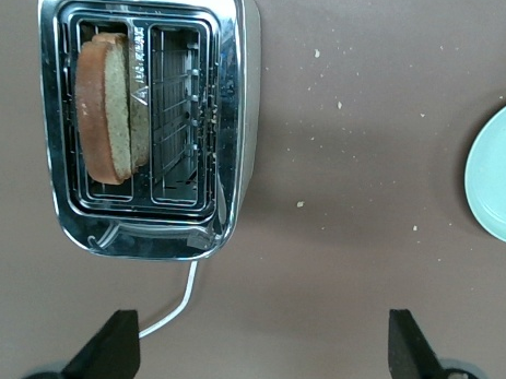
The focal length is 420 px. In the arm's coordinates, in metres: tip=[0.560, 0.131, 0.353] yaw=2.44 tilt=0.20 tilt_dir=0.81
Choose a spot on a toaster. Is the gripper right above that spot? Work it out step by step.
Toaster: pixel (187, 18)
Spot straight below the gripper: (286, 126)
Error right in the image ≈ -0.065 m
Error up in the image ≈ 0.119 m
Image right, in the arm's axes = (cos(yaw), sin(yaw)) = (cos(2.44), sin(2.44)) = (-0.764, 0.645)
Image up, in the arm's axes = (-sin(yaw), cos(yaw)) = (-0.645, -0.764)
Move = error right × image right + error up × image up = -0.065 × (-0.764, 0.645) + 0.119 × (-0.645, -0.764) = (-0.027, -0.133) m
New position = tip + move = (0.560, 0.131) + (-0.027, -0.133) = (0.533, -0.002) m
Distance to move = √((-0.027)² + (-0.133)²) = 0.136 m
Lined up (within 0.02 m)? 0.136 ≥ 0.02, so no
